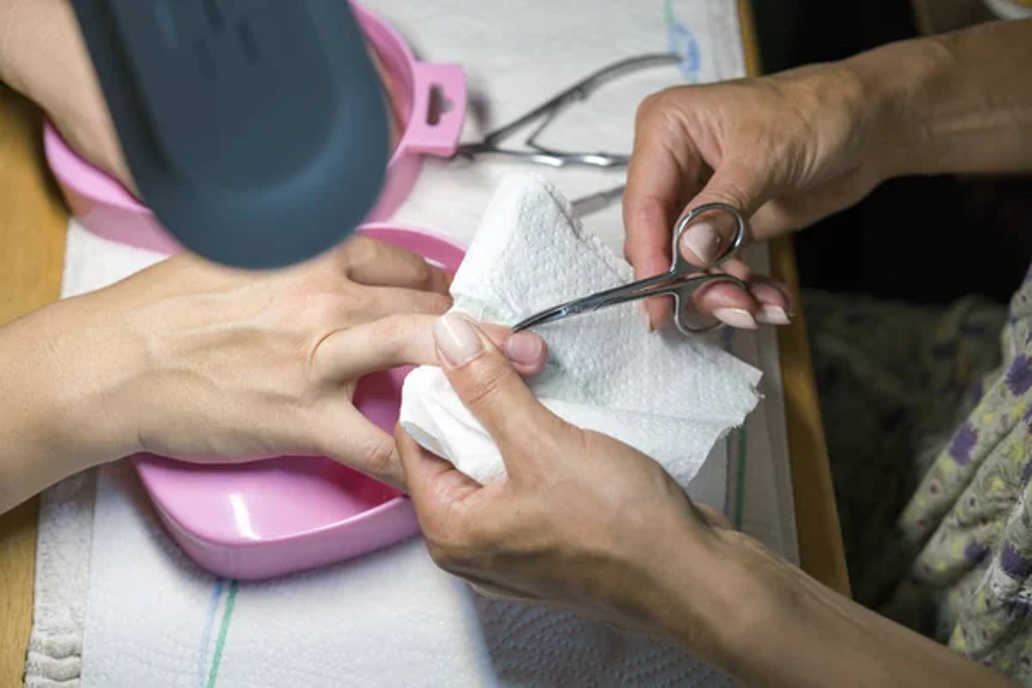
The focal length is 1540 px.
depth from camera for the white napkin at <582, 350>
A rough figure will do. 54 cm
how far between the white napkin at <582, 350> and the pink plastic bowl at <291, 487>
A rough figure will do. 13 cm
How far from the camera would you say the pink plastic bowl at <291, 487> is? A rough figure will do. 60 cm
How much is the distance from the spot at <931, 375> to the spot at <626, 86>? A rough figure will do. 20 cm
how much further is the spot at <626, 86> than the spot at <427, 492> from the cam
A rough figure will do. 21 cm
In this picture, how far from the camera is the spot at <967, 358>? A rough figure will do. 72 cm
